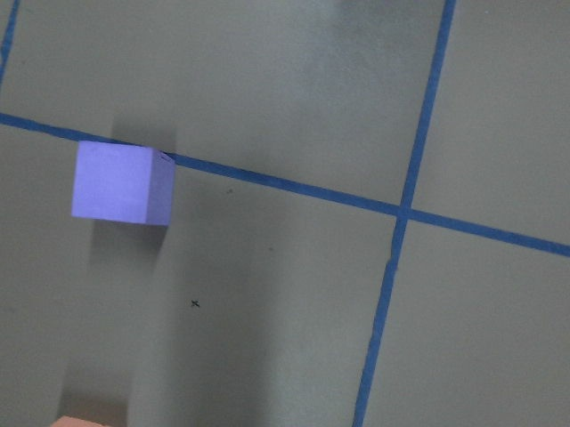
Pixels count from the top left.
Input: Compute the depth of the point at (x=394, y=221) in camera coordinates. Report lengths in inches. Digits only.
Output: 14.8
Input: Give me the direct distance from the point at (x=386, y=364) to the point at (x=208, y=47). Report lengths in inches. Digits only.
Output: 13.2
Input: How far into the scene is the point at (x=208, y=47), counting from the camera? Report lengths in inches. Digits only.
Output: 15.3
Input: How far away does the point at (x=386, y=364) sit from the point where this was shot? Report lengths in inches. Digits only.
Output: 14.6
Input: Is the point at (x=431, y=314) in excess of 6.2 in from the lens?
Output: Yes.
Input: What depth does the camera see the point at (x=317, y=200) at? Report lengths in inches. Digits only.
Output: 14.9
